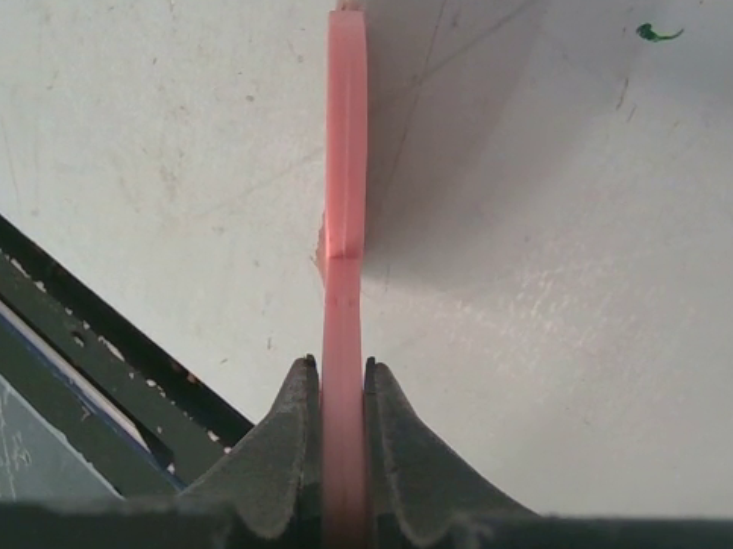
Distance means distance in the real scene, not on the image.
Give me the direct distance from the spot at (448, 413) to the spot at (352, 76). Use a full sentence.
From the spot at (448, 413) to the spot at (352, 76) it is 16.2 centimetres.
what's the real distance the spot at (732, 395) to the spot at (486, 135)
Use a full sentence.
The spot at (486, 135) lies at a distance from the spot at (732, 395) of about 11.8 centimetres.
Guess how far the spot at (204, 125) is from the lens. Use a full sentence.
Seen from the camera, the spot at (204, 125) lies at a depth of 30.5 centimetres.
What's the range from the camera to the spot at (486, 135)? Use a full sentence.
In this image, the depth of the spot at (486, 135) is roughly 23.2 centimetres.
How far back from the lens is the spot at (352, 76)? Use a full sentence.
The estimated depth of the spot at (352, 76) from the camera is 16.7 centimetres.
